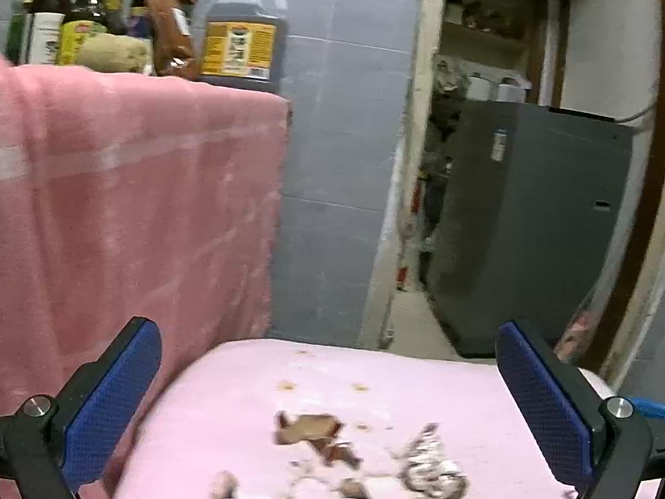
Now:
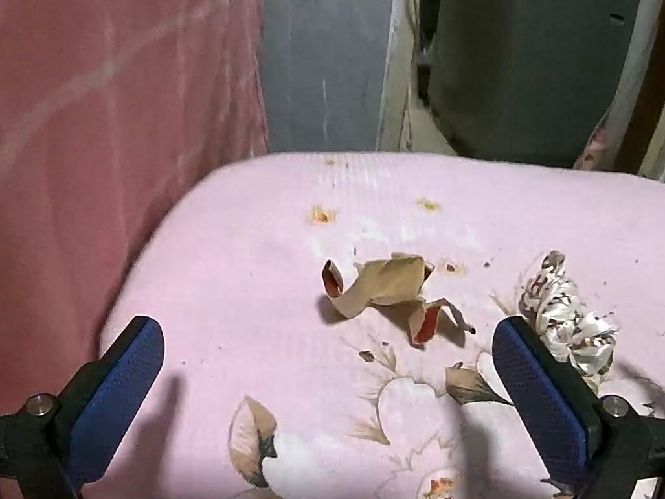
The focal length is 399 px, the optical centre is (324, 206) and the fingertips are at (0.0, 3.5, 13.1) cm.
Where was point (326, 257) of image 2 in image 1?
[282, 409]
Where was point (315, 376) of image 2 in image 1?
[261, 467]
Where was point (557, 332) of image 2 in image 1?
[417, 469]
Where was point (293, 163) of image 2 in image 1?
[276, 348]
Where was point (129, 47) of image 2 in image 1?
[187, 265]
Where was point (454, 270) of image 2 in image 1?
[364, 428]
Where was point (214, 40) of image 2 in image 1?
[237, 249]
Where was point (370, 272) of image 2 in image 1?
[304, 420]
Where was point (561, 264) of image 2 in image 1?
[435, 431]
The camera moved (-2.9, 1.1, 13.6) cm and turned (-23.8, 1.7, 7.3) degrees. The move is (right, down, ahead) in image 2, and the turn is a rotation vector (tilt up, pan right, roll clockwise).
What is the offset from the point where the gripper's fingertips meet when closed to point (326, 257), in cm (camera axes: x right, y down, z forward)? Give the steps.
In image 1: (282, 409)
Lens distortion: large, but it mostly cancels out here
Corrected for the turn = (282, 409) rotated by (23.8, -1.7, -7.3) degrees = (289, 233)
Parallax in x = 289 - 326 = -37 px
Pixels from centre = 289 - 324 = -35 px
Depth = (focal length × move right - pixels from centre × move ahead) / parallax = (399 × (-2.9) - (-35) × 13.6) / (-37) = (-1157.1 - (-476)) / (-37) = -681.1 / (-37) = 18.4 cm
Right of the camera = (x - centre x) × depth / focal length = (326 - 324) × 18.4 / 399 = 0.1 cm
Down from the camera = (y - centre y) × depth / focal length = (257 - 206) × 18.4 / 399 = 2.4 cm
Offset = (right, down, depth) - fingertips = (0.1, 2.4, 18.4) - (0.0, 3.5, 13.1) = (0.1, -1.1, 5.3) cm
Would closing now pinch that exact spot? no
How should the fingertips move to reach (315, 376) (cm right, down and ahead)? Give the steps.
In image 1: (261, 467)
Lens distortion: too large to triangulate
Estimated depth ≈ 14.0 cm
Right of the camera ≈ -0.3 cm
Down from the camera ≈ 6.4 cm
Offset = (right, down, depth) - fingertips = (-0.3, 6.4, 14.0) - (0.0, 3.5, 13.1) = (-0.3, 2.9, 0.9) cm
Would closing now pinch that exact spot? no
